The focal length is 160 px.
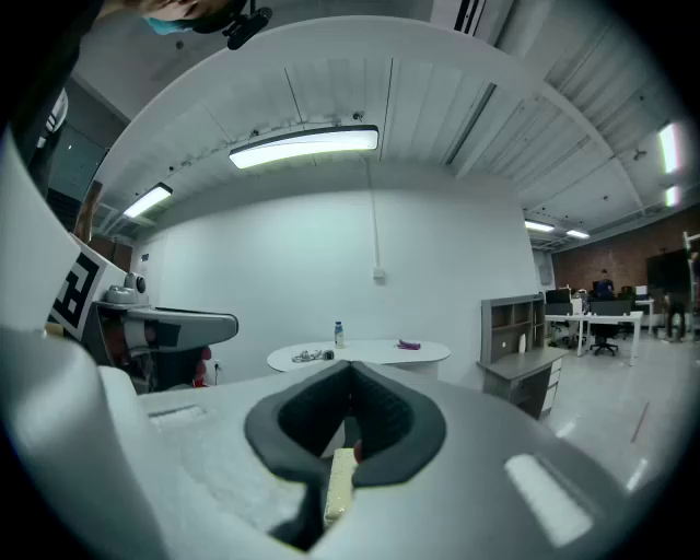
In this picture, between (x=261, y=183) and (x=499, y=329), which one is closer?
(x=499, y=329)

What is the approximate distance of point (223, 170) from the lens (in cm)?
151.3

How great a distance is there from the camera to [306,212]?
5.258 feet

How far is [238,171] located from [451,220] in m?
2.542

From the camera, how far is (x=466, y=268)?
146.5 centimetres

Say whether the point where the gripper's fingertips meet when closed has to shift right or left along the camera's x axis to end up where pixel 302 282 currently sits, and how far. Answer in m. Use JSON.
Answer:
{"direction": "left", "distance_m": 0.444}

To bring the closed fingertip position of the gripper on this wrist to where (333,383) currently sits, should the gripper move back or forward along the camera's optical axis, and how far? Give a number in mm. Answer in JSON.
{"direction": "back", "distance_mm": 20}

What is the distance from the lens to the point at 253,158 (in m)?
1.071

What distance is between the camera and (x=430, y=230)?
1528 mm

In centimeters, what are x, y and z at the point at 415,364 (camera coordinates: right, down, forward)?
(38.4, 51.8, 87.3)

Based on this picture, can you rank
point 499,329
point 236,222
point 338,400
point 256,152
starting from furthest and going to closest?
point 236,222
point 499,329
point 256,152
point 338,400

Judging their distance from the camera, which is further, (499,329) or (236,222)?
(236,222)

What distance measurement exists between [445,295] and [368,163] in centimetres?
165.3

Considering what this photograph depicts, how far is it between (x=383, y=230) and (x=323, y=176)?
0.916m

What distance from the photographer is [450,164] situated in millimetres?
1609

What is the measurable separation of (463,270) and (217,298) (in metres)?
2.638

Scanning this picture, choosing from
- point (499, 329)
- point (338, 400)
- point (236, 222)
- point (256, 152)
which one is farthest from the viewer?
point (236, 222)

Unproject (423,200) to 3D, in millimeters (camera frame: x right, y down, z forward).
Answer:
(781, -818, 1570)

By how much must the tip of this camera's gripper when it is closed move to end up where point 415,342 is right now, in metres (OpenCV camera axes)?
(0.517, 0.461, 1.089)

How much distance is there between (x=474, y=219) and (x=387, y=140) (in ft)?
4.135

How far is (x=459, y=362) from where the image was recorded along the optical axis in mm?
1362

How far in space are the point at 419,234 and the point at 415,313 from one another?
0.765 m

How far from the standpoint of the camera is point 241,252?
5.208 ft

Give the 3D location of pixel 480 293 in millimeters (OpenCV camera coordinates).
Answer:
(1338, 165, 1427)

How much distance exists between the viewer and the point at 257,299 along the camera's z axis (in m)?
1.515

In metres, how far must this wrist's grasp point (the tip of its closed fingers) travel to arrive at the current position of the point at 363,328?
1.403
